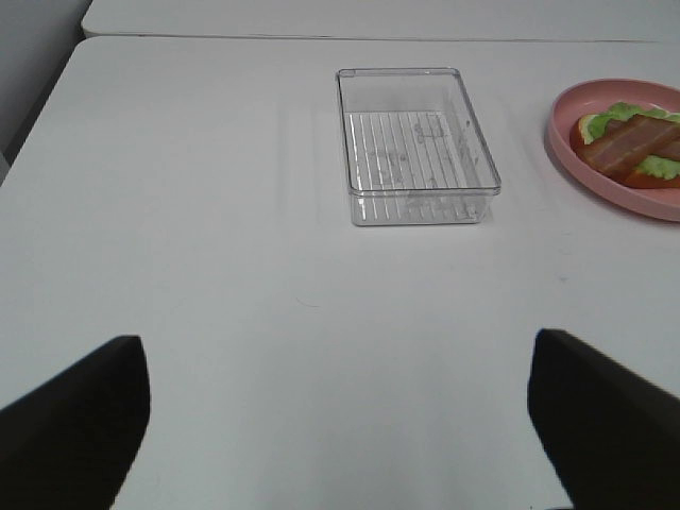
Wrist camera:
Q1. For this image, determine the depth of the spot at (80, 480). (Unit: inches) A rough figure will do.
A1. 4

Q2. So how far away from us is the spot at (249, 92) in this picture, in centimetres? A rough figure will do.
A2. 61

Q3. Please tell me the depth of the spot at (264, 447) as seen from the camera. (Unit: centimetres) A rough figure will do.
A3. 35

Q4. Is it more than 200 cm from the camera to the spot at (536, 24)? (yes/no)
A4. no

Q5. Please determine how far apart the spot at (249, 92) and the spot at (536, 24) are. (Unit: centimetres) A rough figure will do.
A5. 42

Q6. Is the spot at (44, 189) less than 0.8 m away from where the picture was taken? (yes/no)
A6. yes

